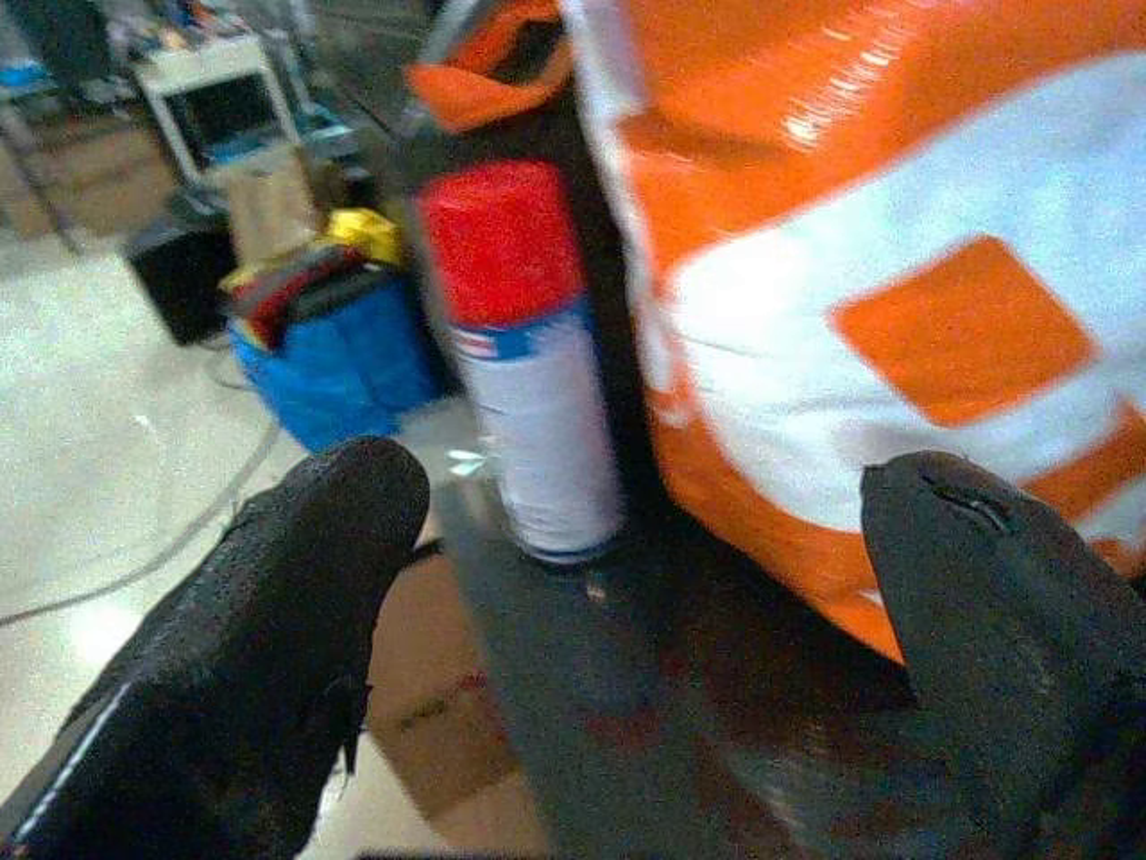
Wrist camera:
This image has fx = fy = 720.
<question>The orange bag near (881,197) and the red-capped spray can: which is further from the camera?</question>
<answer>The red-capped spray can</answer>
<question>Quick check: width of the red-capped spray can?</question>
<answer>60mm</answer>
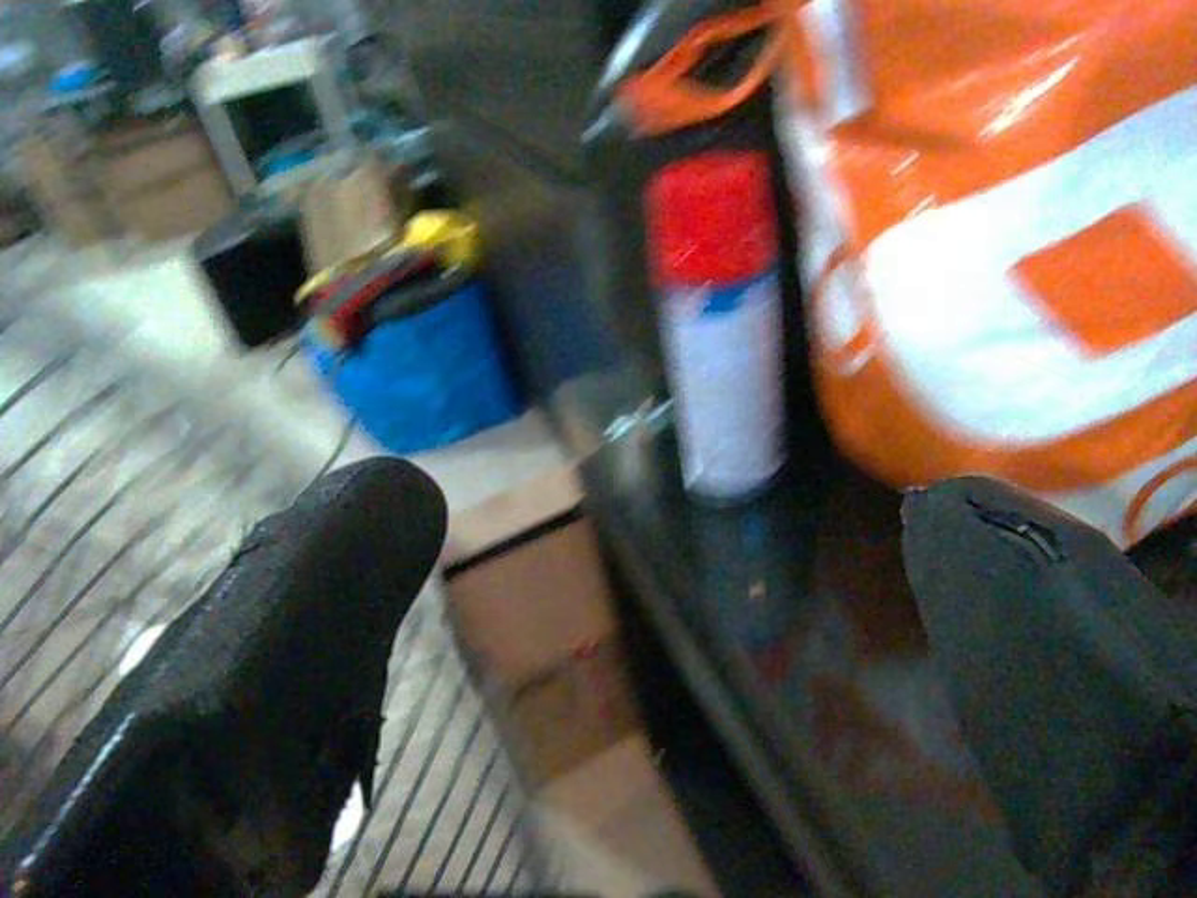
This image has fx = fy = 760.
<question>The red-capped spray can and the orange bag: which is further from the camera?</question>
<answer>The red-capped spray can</answer>
